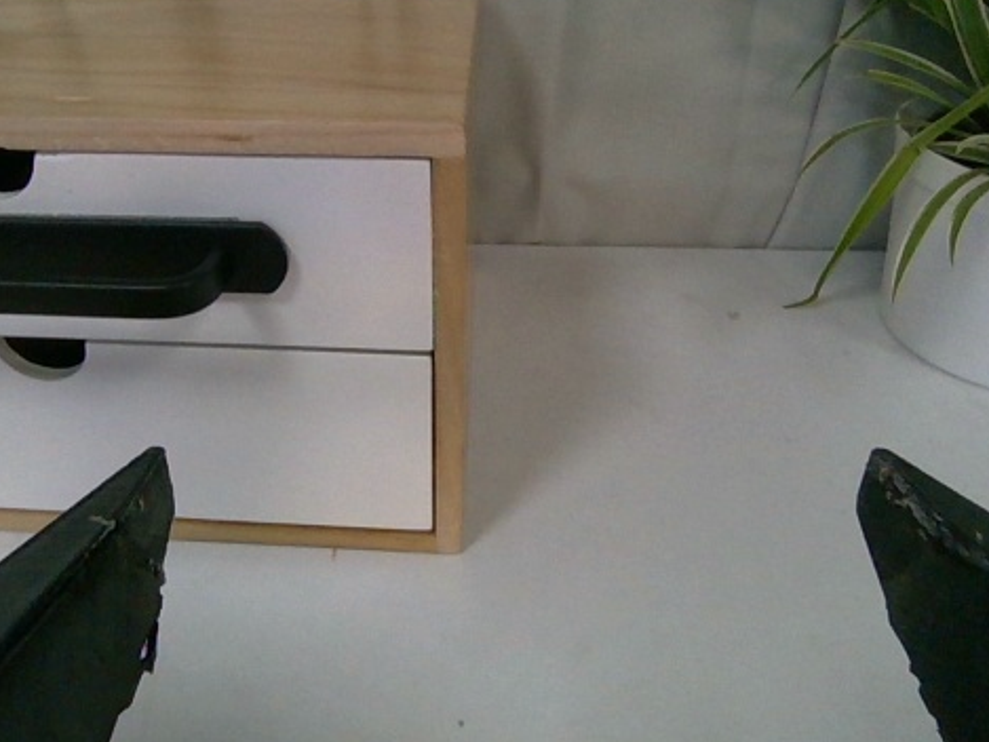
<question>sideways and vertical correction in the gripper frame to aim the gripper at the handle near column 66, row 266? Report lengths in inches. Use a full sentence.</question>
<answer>Aligning the claw with the handle near column 66, row 266 in the end effector's frame takes 5.4 inches to the left and 2.9 inches down.</answer>
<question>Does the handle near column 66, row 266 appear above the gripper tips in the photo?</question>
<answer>Yes.</answer>
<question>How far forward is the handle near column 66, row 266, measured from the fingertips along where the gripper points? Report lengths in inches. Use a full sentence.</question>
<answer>The forward offset of the handle near column 66, row 266 from the gripper's fingertips along the tool axis is 7.2 inches.</answer>
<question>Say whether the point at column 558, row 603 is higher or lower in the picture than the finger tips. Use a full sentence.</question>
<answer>The point at column 558, row 603 is lower in the picture.</answer>
